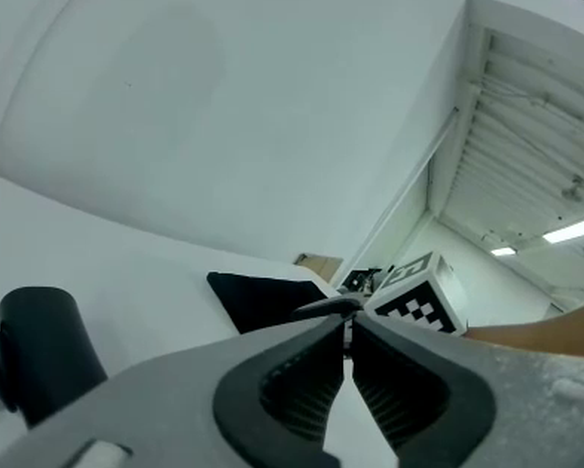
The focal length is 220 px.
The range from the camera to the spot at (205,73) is 379 millimeters.
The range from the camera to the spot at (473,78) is 1046 millimeters.
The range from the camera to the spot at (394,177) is 1432 millimeters.
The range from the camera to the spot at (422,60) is 744 millimeters.
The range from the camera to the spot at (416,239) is 4519 millimeters.
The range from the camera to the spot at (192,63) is 352 millimeters.
